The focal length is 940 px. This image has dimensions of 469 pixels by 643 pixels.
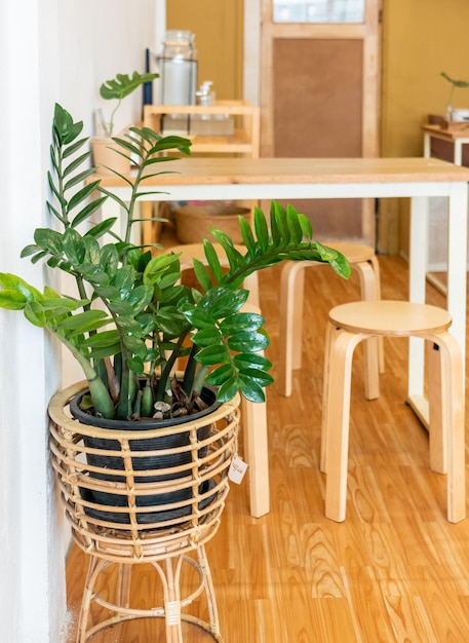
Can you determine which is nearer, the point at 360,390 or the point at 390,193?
the point at 390,193

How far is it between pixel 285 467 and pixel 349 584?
2.16 ft

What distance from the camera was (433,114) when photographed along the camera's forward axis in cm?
579

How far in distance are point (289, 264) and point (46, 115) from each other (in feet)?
5.80

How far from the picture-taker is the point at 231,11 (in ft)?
18.9

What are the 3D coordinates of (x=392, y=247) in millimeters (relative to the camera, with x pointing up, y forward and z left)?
(472, 5984, -1002)

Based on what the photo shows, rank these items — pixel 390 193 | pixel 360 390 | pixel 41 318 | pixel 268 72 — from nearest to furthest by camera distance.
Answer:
pixel 41 318, pixel 390 193, pixel 360 390, pixel 268 72

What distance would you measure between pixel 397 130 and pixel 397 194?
3515 millimetres

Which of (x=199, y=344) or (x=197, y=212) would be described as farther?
(x=197, y=212)

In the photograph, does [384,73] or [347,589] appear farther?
[384,73]

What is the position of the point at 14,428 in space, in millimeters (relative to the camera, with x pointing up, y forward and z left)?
(-178, 1562, 364)

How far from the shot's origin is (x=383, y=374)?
11.5 feet

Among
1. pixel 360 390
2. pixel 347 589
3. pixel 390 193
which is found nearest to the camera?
pixel 347 589

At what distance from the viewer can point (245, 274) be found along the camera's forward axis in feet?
5.34

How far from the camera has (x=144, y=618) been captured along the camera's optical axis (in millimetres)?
1915

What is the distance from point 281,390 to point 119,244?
68.7 inches

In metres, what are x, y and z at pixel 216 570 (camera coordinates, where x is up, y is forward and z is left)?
(-0.55, 2.10, 0.04)

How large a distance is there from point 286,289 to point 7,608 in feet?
6.21

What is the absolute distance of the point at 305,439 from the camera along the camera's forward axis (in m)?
2.88

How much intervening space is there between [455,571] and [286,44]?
4329 mm

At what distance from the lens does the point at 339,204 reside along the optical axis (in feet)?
19.4

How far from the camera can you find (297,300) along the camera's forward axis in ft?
11.4

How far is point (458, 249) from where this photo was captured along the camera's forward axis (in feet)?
8.39
